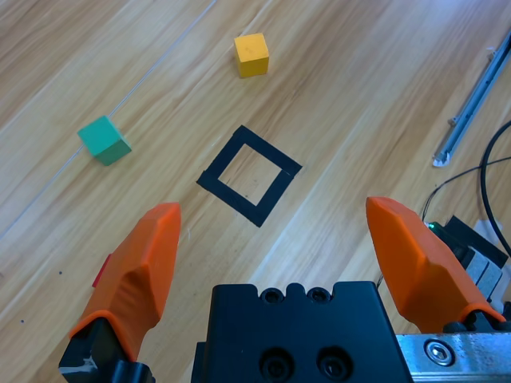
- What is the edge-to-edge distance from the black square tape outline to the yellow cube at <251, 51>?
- 2.7 inches
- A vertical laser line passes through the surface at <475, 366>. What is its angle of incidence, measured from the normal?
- 36°
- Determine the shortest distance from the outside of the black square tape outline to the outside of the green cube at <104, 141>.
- 3.7 inches
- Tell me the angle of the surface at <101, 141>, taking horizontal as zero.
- 1°
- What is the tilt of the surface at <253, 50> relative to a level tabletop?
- 1°
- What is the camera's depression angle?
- 77°
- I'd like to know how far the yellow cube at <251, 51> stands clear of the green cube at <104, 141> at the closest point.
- 6.9 inches
